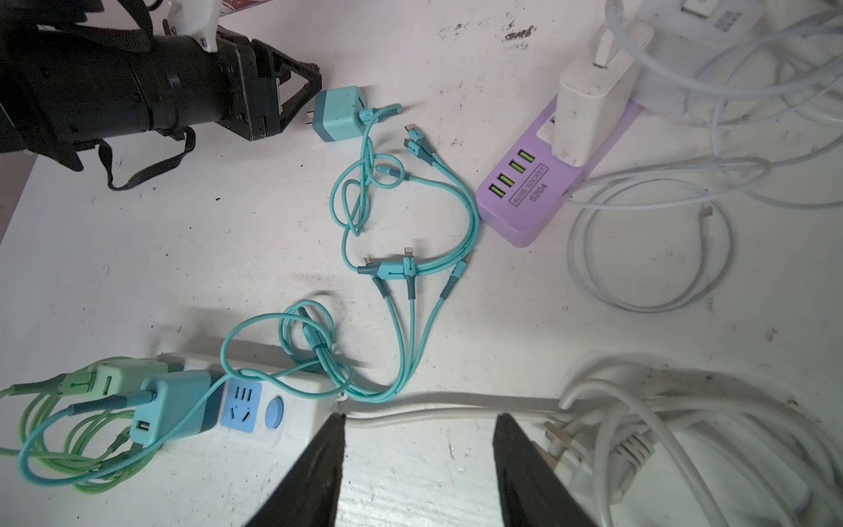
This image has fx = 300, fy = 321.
To wedge a folded napkin into the gap between the power strip at 297,378 and the green charger at 108,378, which side of the power strip at 297,378 should it go against, from the camera's view: right or left?
Left.
To stop the teal charger at 178,407 from being pushed sideways into the teal plug at 339,115, which side of the teal charger at 178,407 should a stopper go on, right or left, as the camera sees it?
Right.
Suppose the arm on whichever side of the frame is closer handles the green charger at 108,378. Is that the right-side arm?
No.
